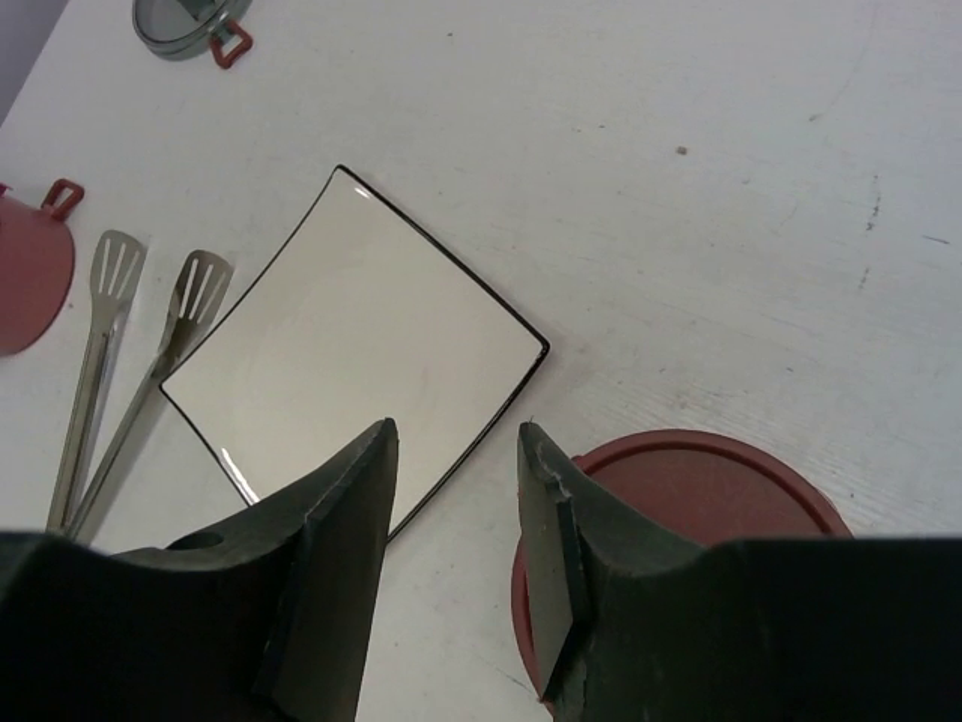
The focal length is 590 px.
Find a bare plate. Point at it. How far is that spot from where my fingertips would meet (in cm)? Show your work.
Where the fingertips would meet: pixel (456, 435), depth ~ 14.9 cm
Bare plate: pixel (366, 324), depth ~ 39.7 cm
Ahead = object depth - fingertip depth = 39.7 - 14.9 = 24.8 cm
Right of the fingertips ~ -7.1 cm
Down from the fingertips ~ -4.7 cm
Total distance = sqrt(ahead**2 + right**2 + down**2) = sqrt(24.8**2 + (-7.1)**2 + (-4.7)**2) = 26.2 cm
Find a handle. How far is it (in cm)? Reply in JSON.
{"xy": [232, 29], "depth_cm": 52.9}
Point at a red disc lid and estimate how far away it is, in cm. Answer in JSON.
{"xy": [710, 488], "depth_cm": 25.2}
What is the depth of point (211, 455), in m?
0.435
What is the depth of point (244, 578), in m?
0.058
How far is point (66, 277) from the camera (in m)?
0.532
